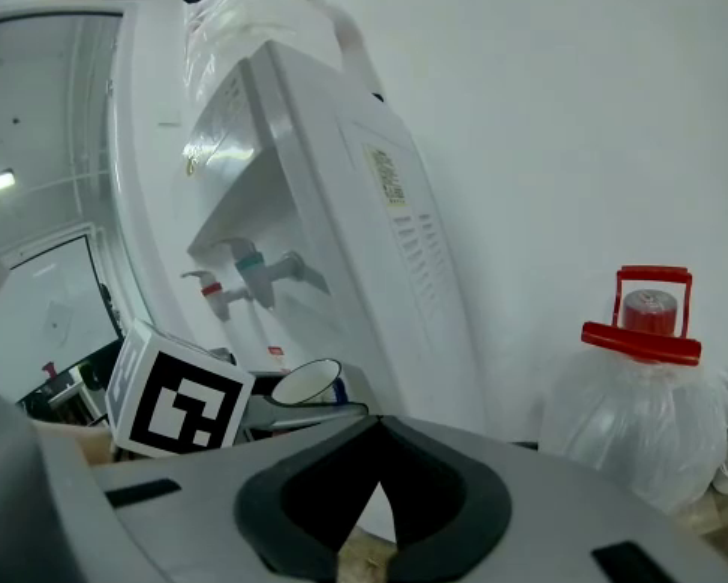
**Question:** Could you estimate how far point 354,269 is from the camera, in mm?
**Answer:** 162 mm.

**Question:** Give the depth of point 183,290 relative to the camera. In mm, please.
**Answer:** 643 mm.

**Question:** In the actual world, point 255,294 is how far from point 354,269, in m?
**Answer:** 0.097 m.

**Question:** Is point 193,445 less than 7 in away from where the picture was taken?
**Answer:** Yes.

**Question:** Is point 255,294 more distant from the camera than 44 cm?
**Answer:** No.

